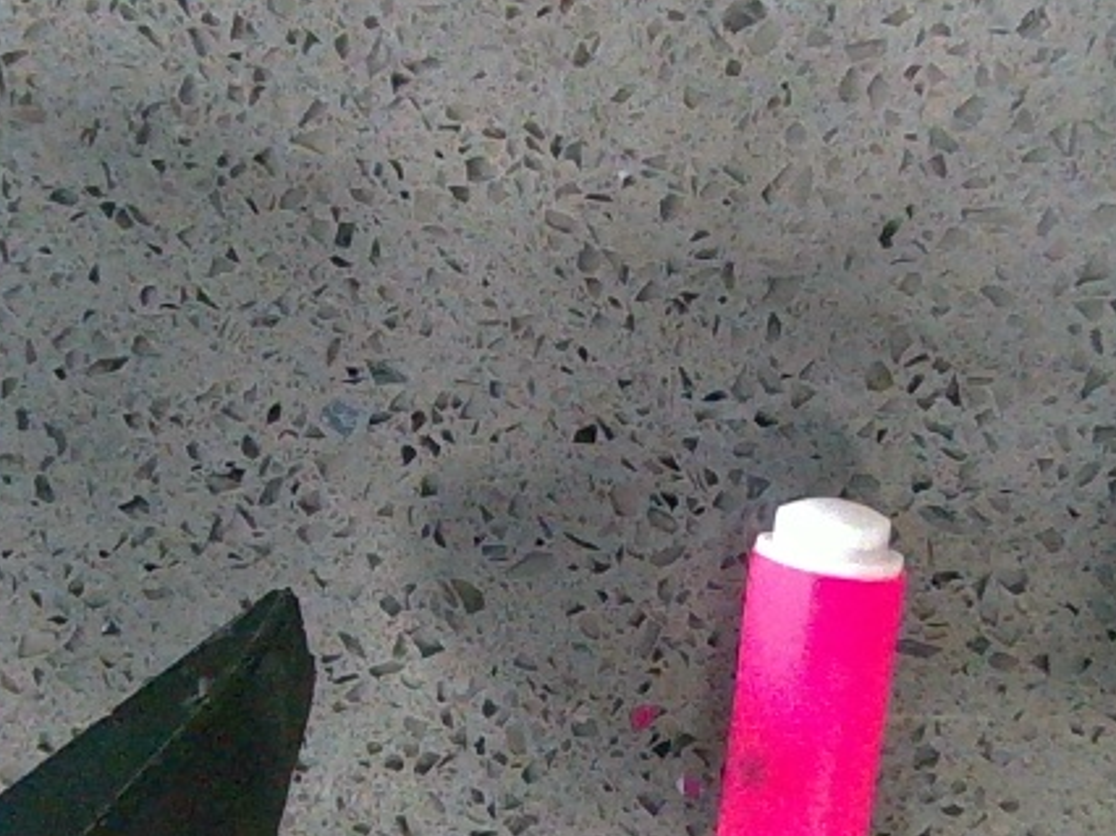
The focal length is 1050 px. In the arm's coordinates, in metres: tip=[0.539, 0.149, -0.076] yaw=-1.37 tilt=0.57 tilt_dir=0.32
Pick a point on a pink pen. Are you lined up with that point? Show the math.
Pink pen: at (826, 575)
Spot straight below the gripper: (713, 605)
Gap right in the image ≈ 0.011 m
Gap up in the image ≈ 0.005 m
Image right, in the arm's axes = (cos(yaw), sin(yaw)) = (cos(-1.37), sin(-1.37)) = (0.199, -0.980)
Image up, in the arm's axes = (-sin(yaw), cos(yaw)) = (0.980, 0.199)
Move = gap right * image right + gap up * image up = 0.011 * (0.199, -0.980) + 0.005 * (0.980, 0.199) = (0.007, -0.010) m
New position = tip + move = (0.539, 0.149) + (0.007, -0.010) = (0.546, 0.139) m
Distance to move = sqrt(0.007^2 + (-0.010)^2) = 0.012 m
Lined up (within 0.02 m)? 0.012 < 0.02, so yes
